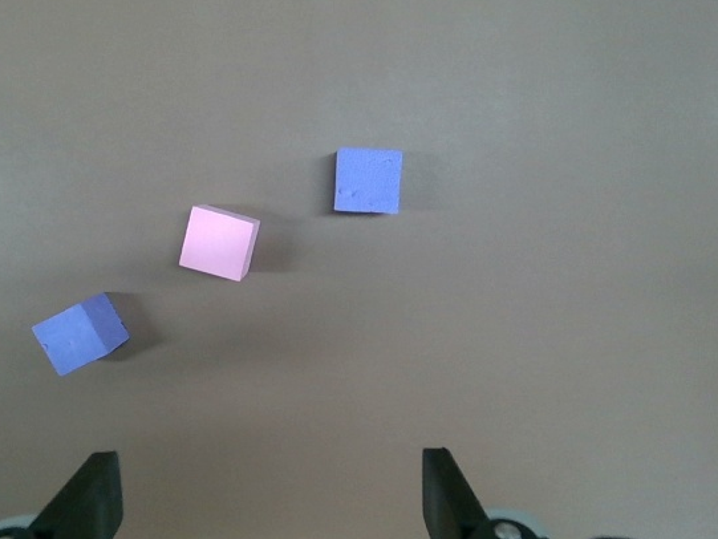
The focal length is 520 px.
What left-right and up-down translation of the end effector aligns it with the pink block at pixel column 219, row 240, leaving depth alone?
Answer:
left: 7.0 centimetres, then up: 4.8 centimetres
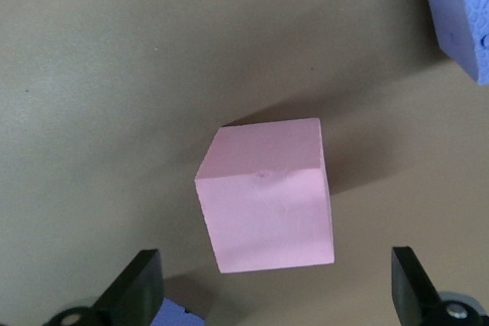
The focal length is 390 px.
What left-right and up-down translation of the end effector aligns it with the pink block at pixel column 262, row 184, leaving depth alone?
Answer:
left: 0.8 centimetres, then up: 2.3 centimetres
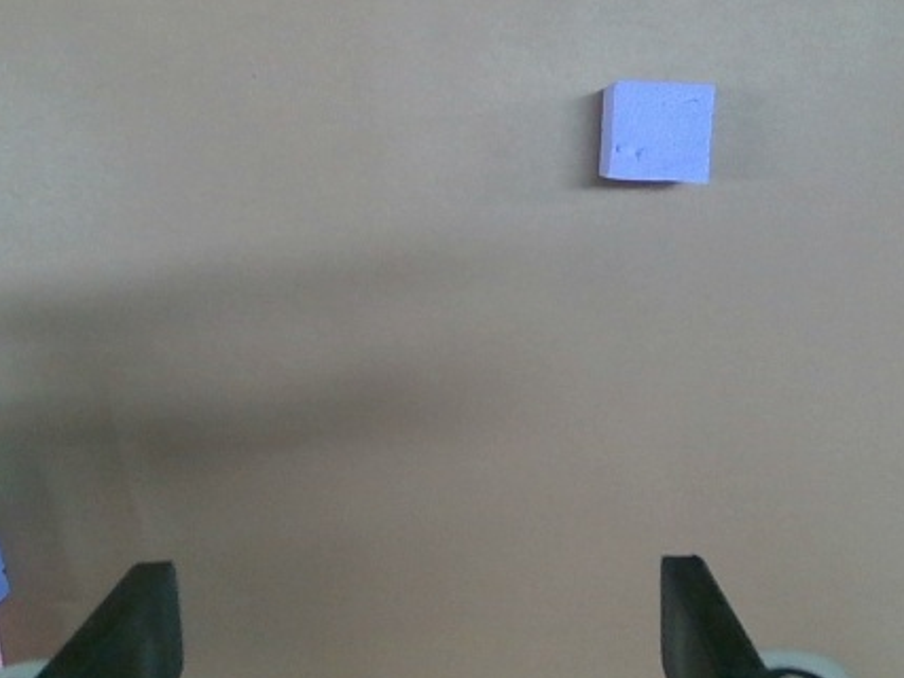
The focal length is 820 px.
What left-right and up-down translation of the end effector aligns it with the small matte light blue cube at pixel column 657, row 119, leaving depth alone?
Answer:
right: 12.3 centimetres, then up: 11.1 centimetres
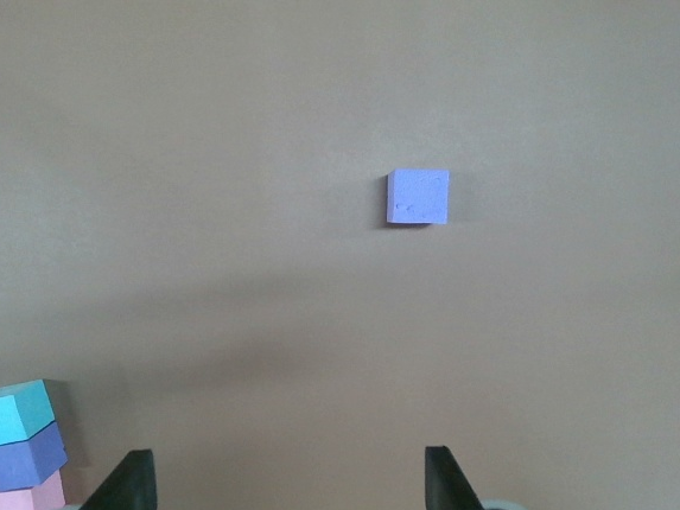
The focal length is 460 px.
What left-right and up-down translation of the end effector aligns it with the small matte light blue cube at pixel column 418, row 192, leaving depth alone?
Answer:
right: 12.1 centimetres, then up: 12.3 centimetres
